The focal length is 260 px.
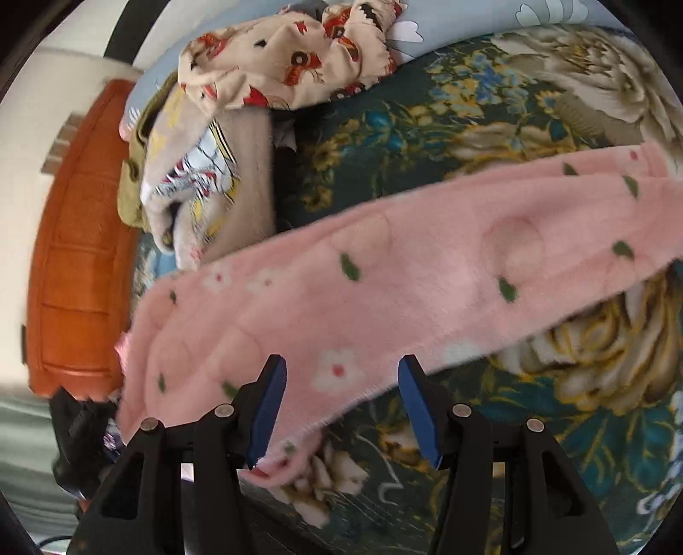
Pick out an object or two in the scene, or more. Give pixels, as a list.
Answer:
- pink fleece garment (384, 281)

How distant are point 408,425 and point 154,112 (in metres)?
0.50

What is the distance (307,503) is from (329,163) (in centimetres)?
36.8

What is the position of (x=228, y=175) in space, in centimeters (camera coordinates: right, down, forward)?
(-12.9, -13.4, 26.4)

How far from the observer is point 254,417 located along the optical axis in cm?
7.5

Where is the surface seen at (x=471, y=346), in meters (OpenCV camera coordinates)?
(0.081, 0.034, 0.145)

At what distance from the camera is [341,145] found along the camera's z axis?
0.804ft

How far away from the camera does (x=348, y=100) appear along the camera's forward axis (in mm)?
248

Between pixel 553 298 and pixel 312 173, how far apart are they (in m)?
0.25

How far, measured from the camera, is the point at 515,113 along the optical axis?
5.38 inches

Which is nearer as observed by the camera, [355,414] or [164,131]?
[355,414]

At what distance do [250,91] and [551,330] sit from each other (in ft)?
1.04

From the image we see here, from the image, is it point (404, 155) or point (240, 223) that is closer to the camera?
point (404, 155)

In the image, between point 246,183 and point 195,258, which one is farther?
point 195,258

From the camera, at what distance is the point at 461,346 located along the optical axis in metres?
0.15

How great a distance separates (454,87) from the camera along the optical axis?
170 mm

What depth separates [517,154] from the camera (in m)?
0.14

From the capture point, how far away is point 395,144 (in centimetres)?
20.4
